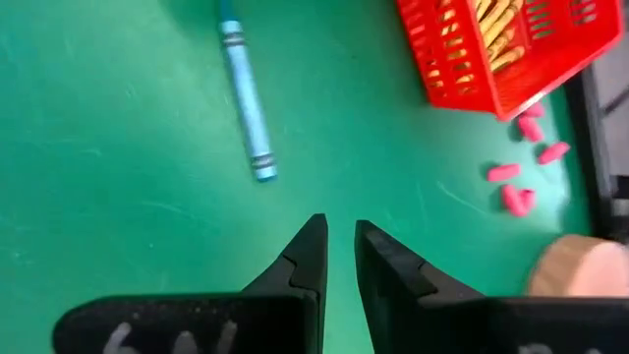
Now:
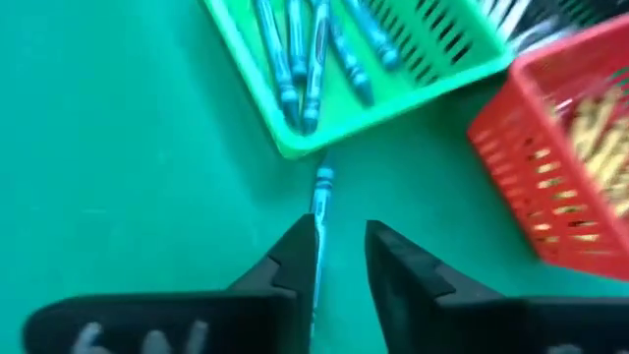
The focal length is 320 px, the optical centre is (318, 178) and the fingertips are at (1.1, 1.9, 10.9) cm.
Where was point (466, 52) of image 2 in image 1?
out of view
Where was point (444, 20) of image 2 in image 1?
out of view
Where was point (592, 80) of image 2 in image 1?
out of view
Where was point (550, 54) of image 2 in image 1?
out of view
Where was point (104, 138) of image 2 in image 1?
out of view
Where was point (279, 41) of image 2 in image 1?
out of view
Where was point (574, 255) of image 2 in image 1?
[455, 97]
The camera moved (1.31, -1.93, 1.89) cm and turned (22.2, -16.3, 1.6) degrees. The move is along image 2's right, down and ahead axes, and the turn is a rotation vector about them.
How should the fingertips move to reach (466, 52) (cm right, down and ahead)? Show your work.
In image 1: out of view, so can't triangulate
Depth by eye ≈ 16.3 cm
Right of the camera = (x − centre x) × depth / focal length = (466 − 318) × 16.3 / 320 = 7.5 cm
Down from the camera = (y − centre y) × depth / focal length = (52 − 178) × 16.3 / 320 = -6.4 cm
Offset = (right, down, depth) − fingertips = (7.5, -6.4, 16.3) − (1.1, 1.9, 10.9) = (6.4, -8.3, 5.4) cm
Between the fingers? no
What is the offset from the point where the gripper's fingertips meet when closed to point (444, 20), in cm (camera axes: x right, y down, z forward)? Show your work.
In image 1: out of view, so can't triangulate
Depth by eye ≈ 16.5 cm
Right of the camera = (x − centre x) × depth / focal length = (444 − 318) × 16.5 / 320 = 6.5 cm
Down from the camera = (y − centre y) × depth / focal length = (20 − 178) × 16.5 / 320 = -8.1 cm
Offset = (right, down, depth) − fingertips = (6.5, -8.1, 16.5) − (1.1, 1.9, 10.9) = (5.4, -10.0, 5.6) cm
Between the fingers? no
